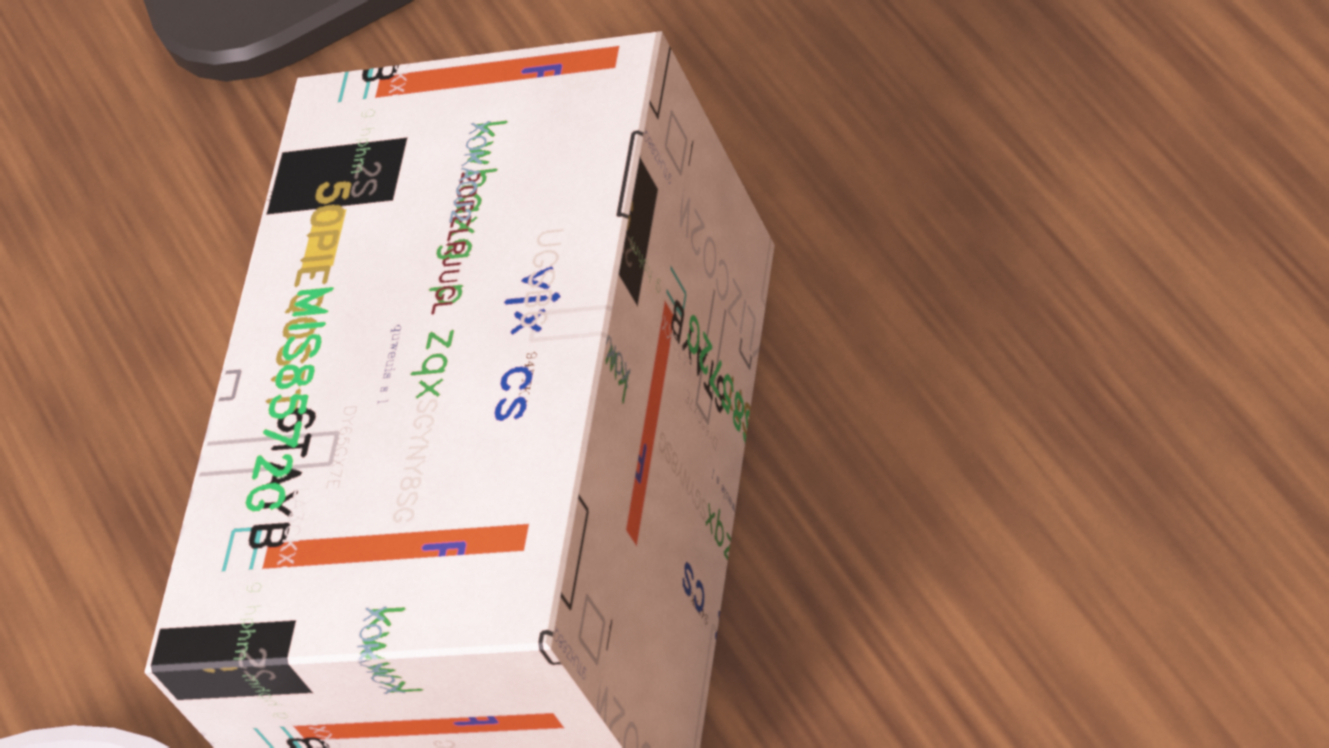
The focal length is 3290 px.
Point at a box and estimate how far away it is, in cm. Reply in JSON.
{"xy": [477, 416], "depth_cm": 56.1}
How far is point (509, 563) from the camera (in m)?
0.540
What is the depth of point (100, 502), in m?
0.673
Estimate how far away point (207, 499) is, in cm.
57.1
